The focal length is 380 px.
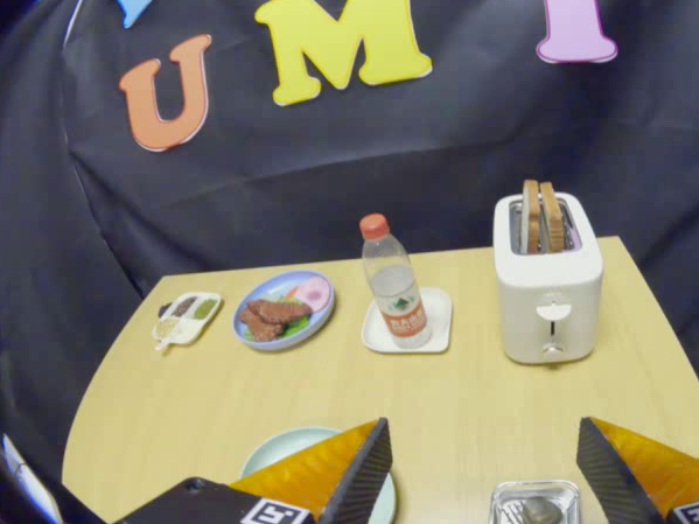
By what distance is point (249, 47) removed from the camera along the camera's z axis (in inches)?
27.23

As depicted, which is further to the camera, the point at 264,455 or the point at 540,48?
the point at 540,48

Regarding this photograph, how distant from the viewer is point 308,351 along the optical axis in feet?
1.986

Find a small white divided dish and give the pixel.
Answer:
(188,316)

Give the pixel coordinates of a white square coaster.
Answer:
(438, 322)

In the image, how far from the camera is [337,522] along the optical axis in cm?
7.8

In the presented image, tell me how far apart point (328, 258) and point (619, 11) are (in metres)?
0.925

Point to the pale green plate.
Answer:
(291, 447)

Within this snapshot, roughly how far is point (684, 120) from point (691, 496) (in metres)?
0.829

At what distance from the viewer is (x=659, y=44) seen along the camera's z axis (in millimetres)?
423

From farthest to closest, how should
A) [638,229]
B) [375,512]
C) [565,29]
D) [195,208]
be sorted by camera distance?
[195,208], [638,229], [565,29], [375,512]

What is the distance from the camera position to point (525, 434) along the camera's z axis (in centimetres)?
35.7

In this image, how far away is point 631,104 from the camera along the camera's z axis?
53.3cm

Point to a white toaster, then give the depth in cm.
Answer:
(547, 286), 34.8 cm

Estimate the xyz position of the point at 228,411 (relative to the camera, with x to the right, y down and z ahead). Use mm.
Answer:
(-219, 263, 544)

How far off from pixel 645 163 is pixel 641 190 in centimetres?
7.3

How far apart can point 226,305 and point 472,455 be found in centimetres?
61.0

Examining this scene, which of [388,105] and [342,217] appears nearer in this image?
[388,105]

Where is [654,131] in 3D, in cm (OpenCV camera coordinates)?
(58.9, -32.6, 53.5)

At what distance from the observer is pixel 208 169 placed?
34.70 inches

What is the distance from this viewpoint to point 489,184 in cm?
74.2
